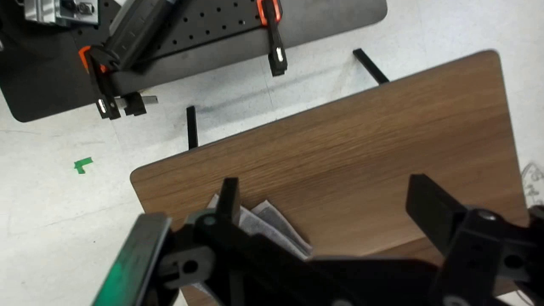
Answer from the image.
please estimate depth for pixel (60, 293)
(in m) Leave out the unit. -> 1.36
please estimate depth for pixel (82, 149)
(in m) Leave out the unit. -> 1.22
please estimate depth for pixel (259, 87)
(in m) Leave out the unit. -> 1.17
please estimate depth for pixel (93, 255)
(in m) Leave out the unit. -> 1.32
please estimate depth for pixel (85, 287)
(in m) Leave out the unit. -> 1.36
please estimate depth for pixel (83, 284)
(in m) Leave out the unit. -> 1.35
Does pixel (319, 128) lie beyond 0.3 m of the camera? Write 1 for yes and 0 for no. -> 1
